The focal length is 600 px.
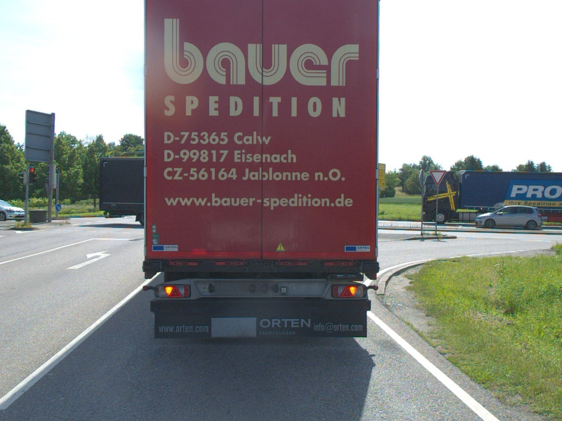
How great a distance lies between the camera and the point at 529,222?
41482 millimetres

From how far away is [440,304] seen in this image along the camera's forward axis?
9.69 metres

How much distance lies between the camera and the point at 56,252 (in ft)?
57.3

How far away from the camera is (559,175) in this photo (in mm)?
44845

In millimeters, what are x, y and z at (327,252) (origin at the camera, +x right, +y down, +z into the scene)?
(500, 431, 6482)

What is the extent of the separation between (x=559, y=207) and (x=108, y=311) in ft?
142

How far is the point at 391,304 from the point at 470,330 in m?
2.42

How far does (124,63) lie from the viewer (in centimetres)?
627

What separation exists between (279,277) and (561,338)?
3.85 m

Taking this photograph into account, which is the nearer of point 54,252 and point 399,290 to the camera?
point 399,290

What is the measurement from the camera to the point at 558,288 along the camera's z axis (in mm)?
12043

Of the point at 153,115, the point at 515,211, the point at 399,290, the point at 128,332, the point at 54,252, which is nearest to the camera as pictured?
the point at 153,115

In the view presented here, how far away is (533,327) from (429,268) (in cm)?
696

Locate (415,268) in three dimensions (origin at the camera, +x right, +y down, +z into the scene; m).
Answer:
(3.46, 1.42, 15.55)

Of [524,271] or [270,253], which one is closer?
[270,253]

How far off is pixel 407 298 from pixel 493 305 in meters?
1.93

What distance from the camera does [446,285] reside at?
12490 mm

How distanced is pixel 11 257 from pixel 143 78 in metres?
11.5

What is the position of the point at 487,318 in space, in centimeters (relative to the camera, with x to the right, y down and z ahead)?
(291, 145, 856)

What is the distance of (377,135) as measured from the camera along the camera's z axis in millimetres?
6531

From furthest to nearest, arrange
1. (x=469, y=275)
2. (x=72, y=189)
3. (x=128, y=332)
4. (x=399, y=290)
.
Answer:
(x=72, y=189) > (x=469, y=275) > (x=399, y=290) > (x=128, y=332)

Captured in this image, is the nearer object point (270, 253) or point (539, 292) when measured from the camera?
point (270, 253)

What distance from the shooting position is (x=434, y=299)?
1009cm
